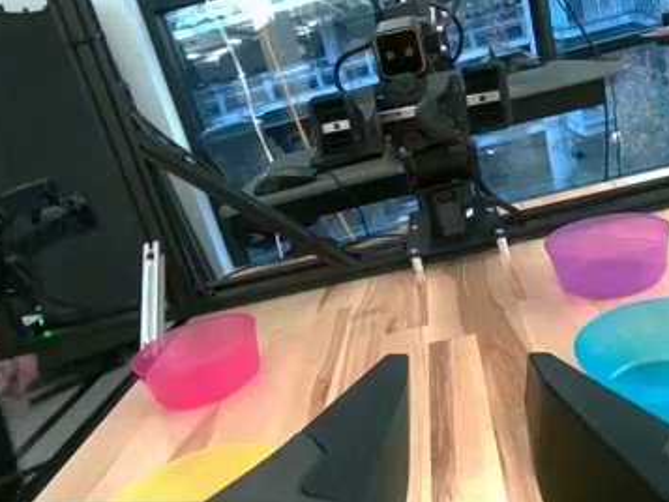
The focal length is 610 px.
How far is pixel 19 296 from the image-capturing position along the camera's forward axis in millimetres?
899

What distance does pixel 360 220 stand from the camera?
1172 millimetres

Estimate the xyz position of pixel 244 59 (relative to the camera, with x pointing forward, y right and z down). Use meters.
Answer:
(3.601, -0.494, -1.090)

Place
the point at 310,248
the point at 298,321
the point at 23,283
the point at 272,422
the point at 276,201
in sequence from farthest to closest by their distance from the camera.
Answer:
the point at 276,201 → the point at 23,283 → the point at 310,248 → the point at 298,321 → the point at 272,422

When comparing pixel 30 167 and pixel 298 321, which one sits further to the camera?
pixel 30 167

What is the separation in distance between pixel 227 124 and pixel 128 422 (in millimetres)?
3275

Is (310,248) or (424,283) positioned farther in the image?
(310,248)

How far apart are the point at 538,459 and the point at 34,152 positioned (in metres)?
3.36

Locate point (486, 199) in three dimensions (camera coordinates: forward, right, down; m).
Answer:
(0.775, 0.198, -0.067)

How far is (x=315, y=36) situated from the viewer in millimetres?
3491

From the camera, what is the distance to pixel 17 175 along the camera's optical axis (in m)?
3.03

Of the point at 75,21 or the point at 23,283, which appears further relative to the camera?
the point at 23,283

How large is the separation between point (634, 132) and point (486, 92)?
119.39 inches

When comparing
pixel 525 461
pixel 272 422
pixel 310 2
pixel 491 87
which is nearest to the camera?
pixel 525 461

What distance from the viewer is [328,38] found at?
3480 millimetres

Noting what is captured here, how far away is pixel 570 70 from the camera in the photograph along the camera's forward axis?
1166 mm

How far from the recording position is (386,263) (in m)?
0.79

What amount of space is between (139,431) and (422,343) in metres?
0.27

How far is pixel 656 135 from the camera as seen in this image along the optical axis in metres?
3.14

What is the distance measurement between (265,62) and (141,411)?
3.23 meters

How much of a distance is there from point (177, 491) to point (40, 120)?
312.9 cm

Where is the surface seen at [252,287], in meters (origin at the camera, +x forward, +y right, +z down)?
(0.850, -0.108, 0.050)

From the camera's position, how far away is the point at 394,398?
0.09m
